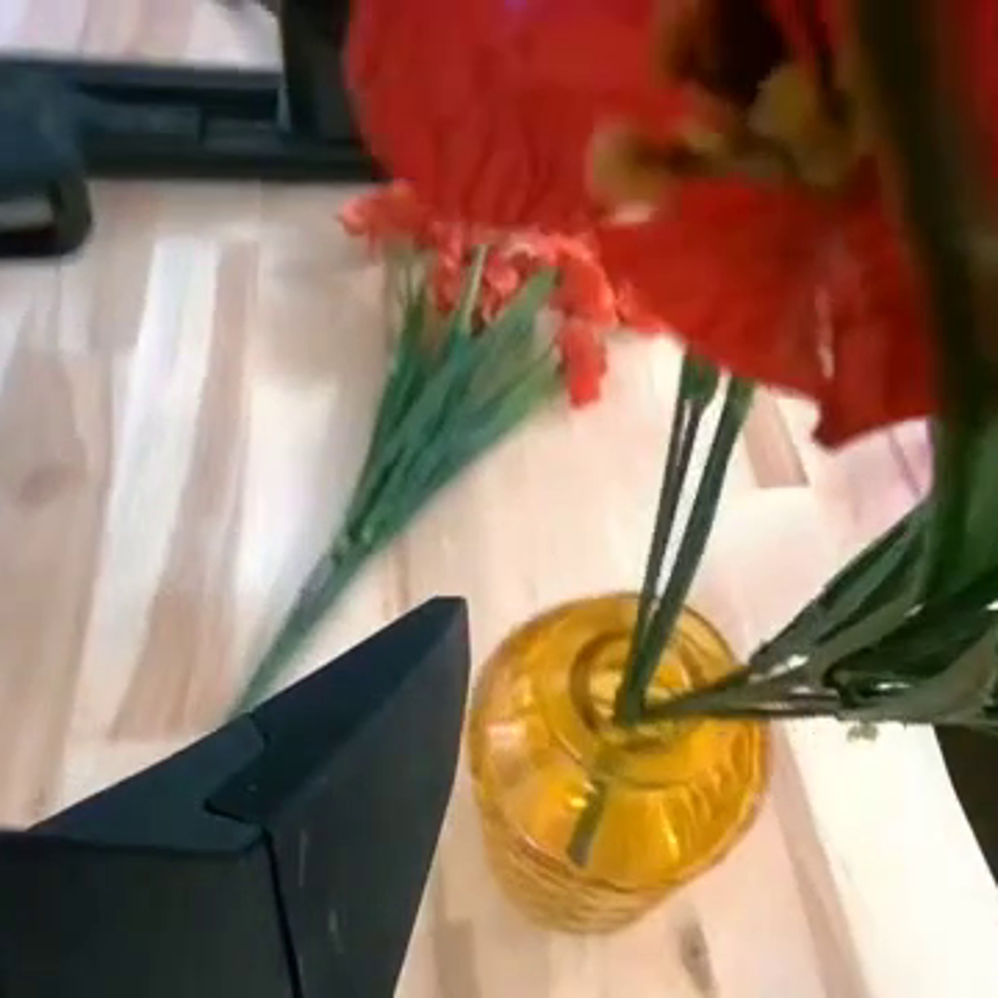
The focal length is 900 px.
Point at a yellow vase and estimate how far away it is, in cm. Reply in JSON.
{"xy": [672, 777], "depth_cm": 18.9}
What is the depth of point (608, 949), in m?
0.251
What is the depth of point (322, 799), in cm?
6.6
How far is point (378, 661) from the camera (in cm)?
8.6
